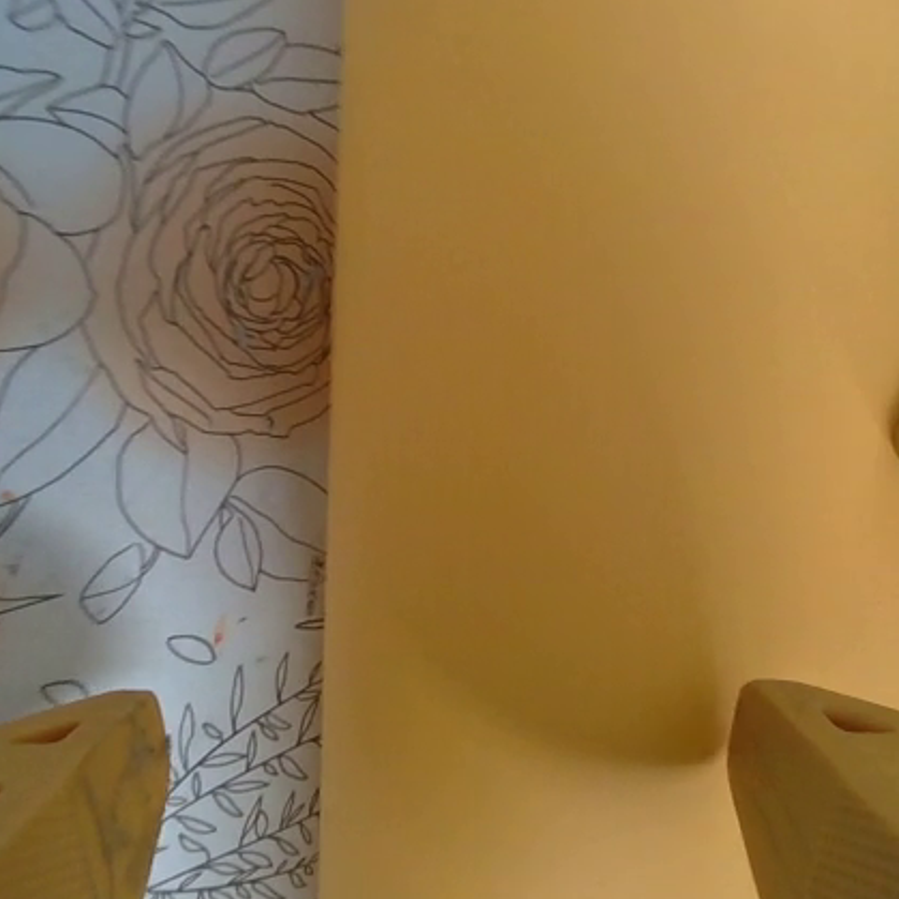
Input: Could you estimate how far the paper near column 46, row 123 is from the camera (cm)?
Output: That's 8.5 cm.
Input: Should the hand be moved left or right to match up with the paper near column 46, row 123?
Output: Left.
Input: In the wrist camera's image, what's the vertical gap between the paper near column 46, row 123 and the gripper's pointing direction (cm)?
Output: Go 6.2 cm up.
